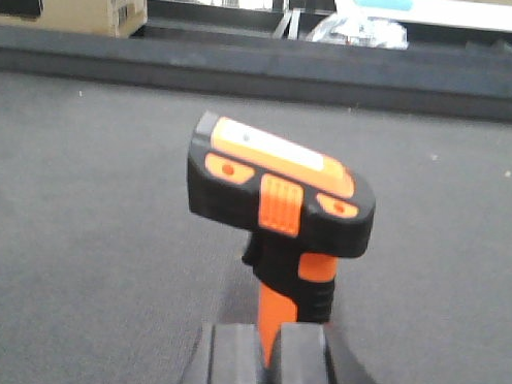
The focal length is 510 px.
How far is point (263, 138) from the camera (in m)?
0.267
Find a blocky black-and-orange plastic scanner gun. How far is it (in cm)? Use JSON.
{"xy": [307, 211], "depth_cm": 24.7}
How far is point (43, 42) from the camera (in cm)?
85.0
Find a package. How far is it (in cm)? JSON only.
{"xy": [360, 30], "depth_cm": 152.2}
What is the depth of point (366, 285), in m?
0.460
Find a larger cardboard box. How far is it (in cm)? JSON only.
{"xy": [100, 12], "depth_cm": 86.3}
